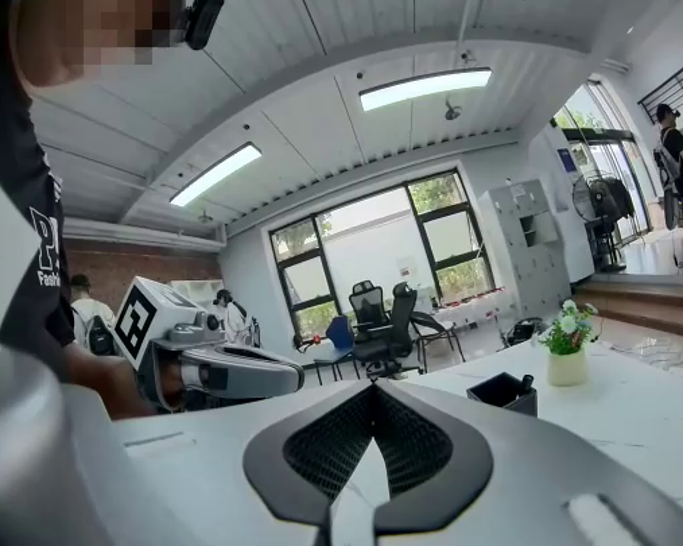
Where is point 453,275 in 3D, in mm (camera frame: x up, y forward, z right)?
(-32, 2921, 1774)

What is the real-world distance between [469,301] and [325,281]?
234.9 centimetres

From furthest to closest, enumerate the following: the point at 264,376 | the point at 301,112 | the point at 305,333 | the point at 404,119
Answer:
the point at 305,333
the point at 404,119
the point at 301,112
the point at 264,376

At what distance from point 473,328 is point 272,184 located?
11.803 feet

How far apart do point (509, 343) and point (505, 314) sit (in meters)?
0.861

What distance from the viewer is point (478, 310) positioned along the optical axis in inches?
93.16

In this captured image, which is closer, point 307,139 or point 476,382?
point 476,382

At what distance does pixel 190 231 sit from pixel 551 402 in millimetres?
4621

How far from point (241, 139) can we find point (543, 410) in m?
2.754

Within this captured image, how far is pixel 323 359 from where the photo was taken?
2.274 metres

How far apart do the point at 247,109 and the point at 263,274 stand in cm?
267.0

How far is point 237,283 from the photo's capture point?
374.9 cm

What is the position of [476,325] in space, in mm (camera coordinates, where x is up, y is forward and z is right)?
(-739, 2398, 1873)

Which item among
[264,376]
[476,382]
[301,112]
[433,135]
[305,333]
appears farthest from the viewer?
[305,333]

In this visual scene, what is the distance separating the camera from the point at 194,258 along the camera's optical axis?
3365 millimetres

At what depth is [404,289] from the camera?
2092 mm

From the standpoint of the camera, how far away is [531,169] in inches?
89.61

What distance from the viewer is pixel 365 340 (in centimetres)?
231.5

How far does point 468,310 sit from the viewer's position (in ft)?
7.922

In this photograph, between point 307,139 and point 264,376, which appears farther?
point 307,139

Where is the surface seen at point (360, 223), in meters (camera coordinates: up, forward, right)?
(0.846, 3.379, 0.306)

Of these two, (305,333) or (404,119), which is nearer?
(404,119)

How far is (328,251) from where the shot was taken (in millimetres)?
3534
